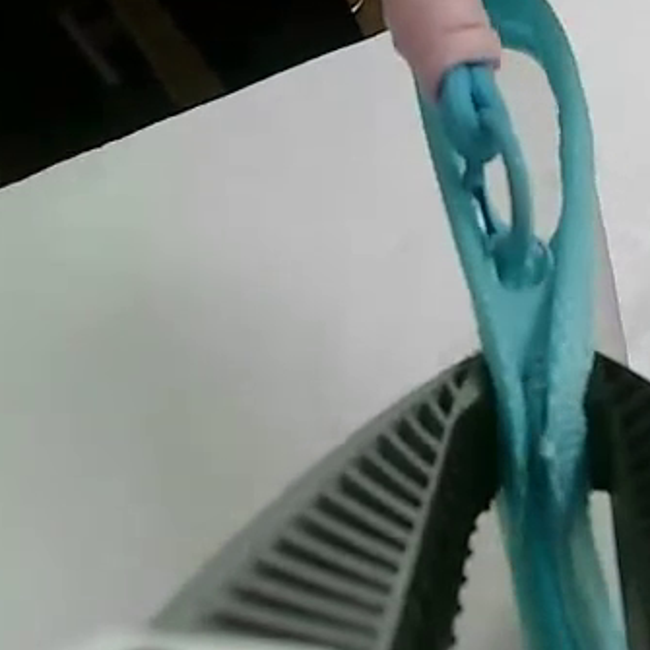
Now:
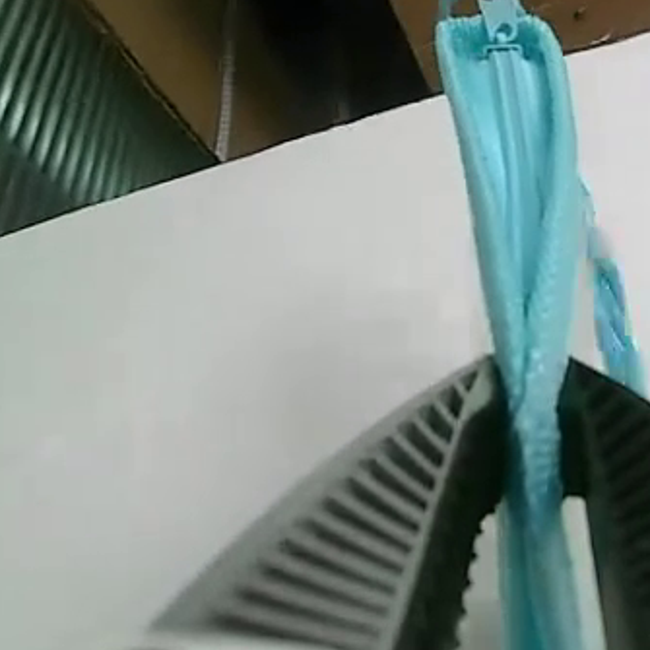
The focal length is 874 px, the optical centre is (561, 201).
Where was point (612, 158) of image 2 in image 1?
[360, 137]
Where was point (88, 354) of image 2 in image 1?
out of view
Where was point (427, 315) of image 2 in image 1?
[204, 293]
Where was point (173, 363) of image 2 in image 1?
out of view
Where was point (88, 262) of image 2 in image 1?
out of view
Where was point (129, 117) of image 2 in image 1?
out of view
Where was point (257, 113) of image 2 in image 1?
hidden
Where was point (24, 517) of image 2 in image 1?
out of view
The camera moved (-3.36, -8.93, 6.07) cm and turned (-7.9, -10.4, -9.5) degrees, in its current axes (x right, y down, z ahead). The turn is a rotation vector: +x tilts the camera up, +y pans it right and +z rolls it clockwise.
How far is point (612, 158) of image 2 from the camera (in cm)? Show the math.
In image 1: (360, 137)
Lens distortion: small
With the camera's turn undone = (360, 137) rotated by (7.9, 10.4, 9.5) degrees = (542, -2)
Parallax in y = -2 − 158 = -160 px
Pixels from centre = -2 − 201 = -203 px
Depth = (focal length × move down − pixels from centre × move ahead) / parallax = (874 × (-8.93) − (-203) × 6.07) / (-160) = (-7804.82 − (-1232.21)) / (-160) = -6572.61 / (-160) = 41.1 cm
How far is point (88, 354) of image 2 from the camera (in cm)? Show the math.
In image 1: out of view, so can't triangulate
Estimated depth ≈ 43.7 cm
